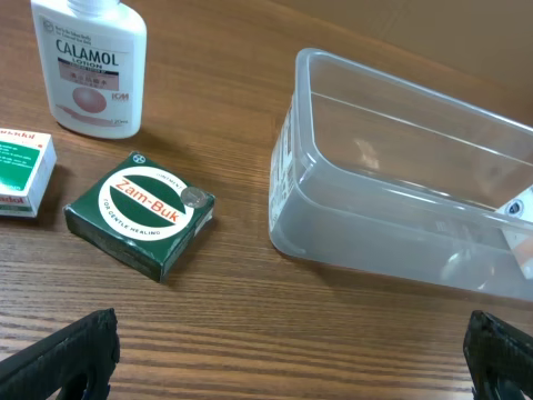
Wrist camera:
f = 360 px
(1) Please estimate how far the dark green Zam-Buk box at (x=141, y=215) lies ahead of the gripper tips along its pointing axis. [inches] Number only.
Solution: 4.7
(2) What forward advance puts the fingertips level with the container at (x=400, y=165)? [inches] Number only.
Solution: 10.6
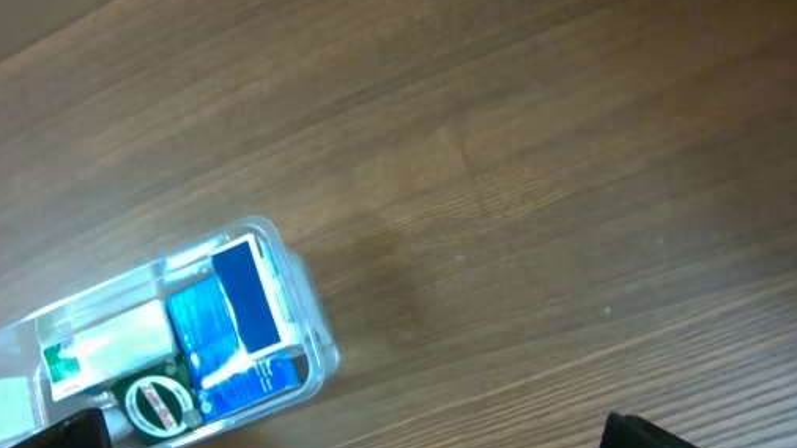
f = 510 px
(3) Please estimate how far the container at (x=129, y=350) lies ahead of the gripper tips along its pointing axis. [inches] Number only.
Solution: 11.3
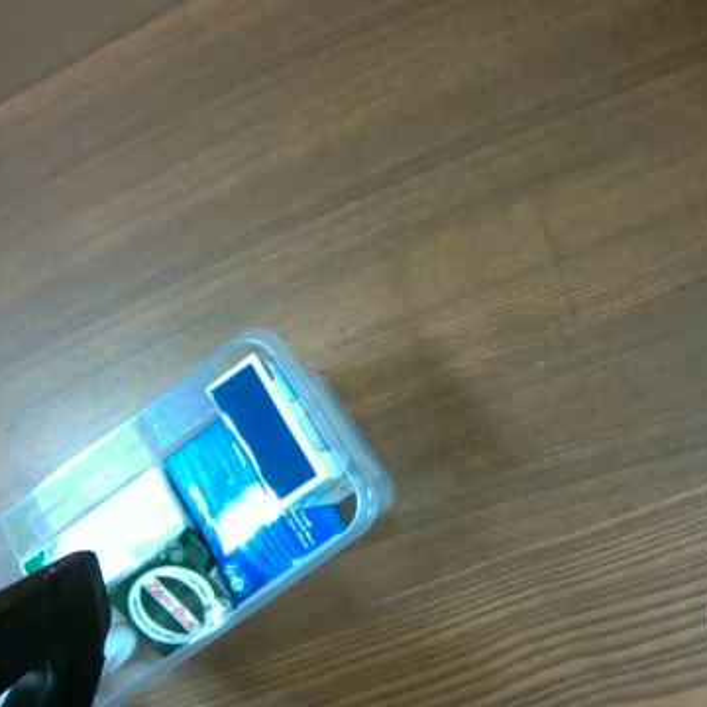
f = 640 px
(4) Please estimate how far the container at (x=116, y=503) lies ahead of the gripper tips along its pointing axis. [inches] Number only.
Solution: 10.9
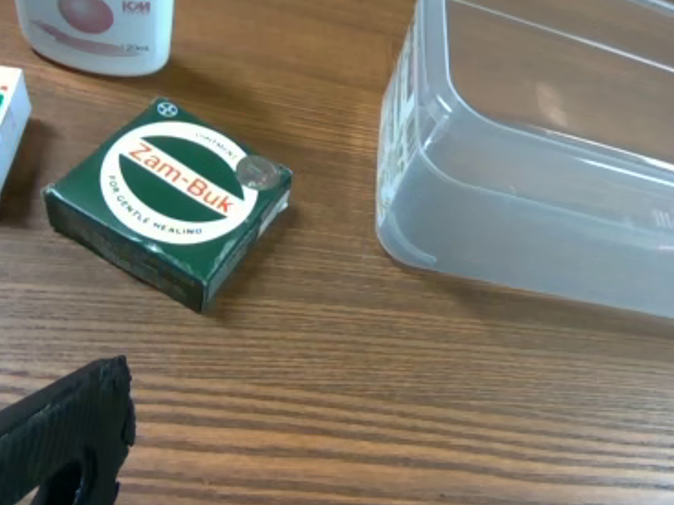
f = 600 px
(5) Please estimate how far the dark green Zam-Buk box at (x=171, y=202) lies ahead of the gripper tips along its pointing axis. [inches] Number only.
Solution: 4.7
